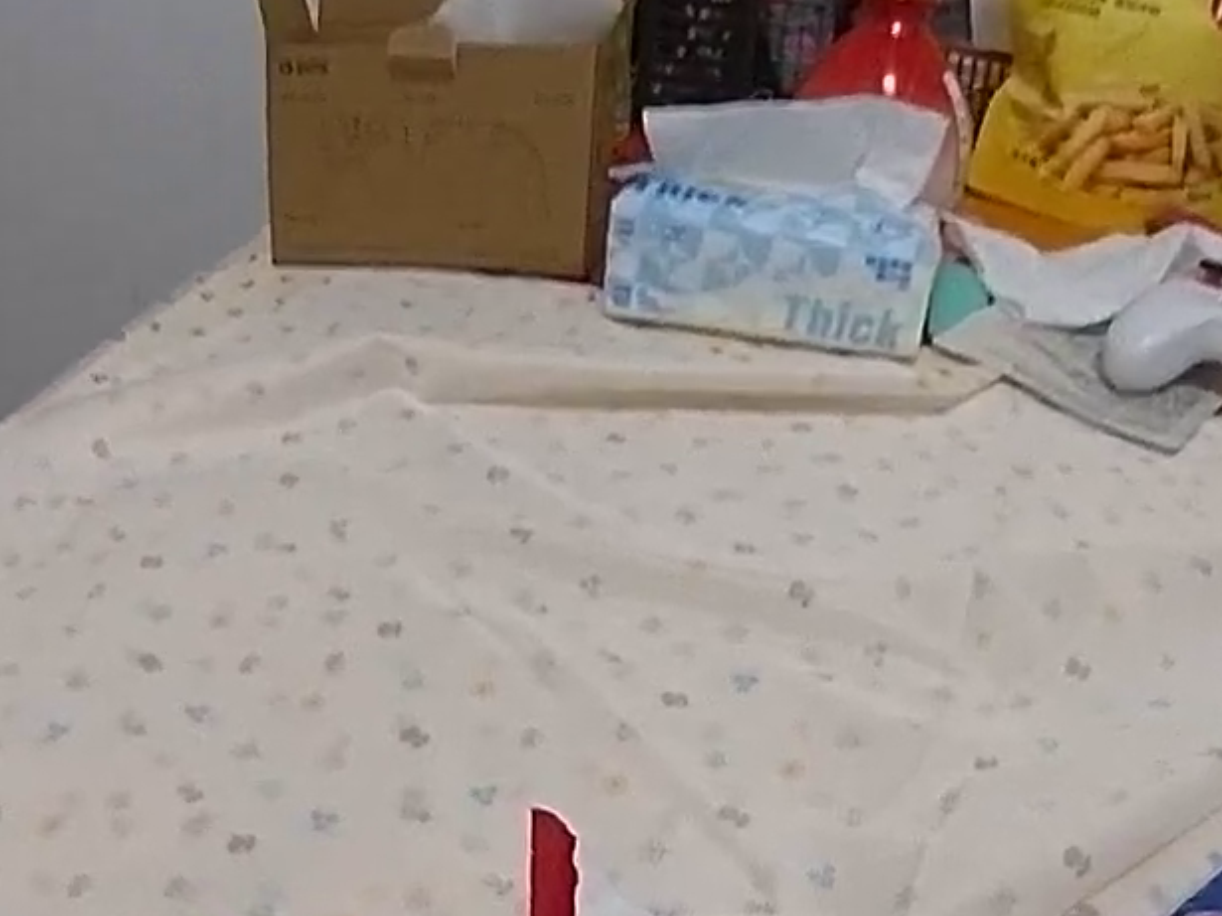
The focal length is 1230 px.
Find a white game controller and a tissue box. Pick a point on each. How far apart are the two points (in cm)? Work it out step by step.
White game controller: at (1177, 322), depth ≈ 52.2 cm
Tissue box: at (813, 269), depth ≈ 49.3 cm
Offset across the image ≈ 16.7 cm
Depth offset = 52.2 - 49.3 = 2.9 cm
Straight-line distance = sqrt(offset across the image^2 + depth offset^2) = sqrt(16.7^2 + 2.9^2) = 16.9 cm
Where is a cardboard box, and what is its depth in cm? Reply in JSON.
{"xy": [416, 144], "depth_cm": 51.9}
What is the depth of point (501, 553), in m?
0.378
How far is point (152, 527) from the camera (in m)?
0.372
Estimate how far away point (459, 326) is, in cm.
51.1
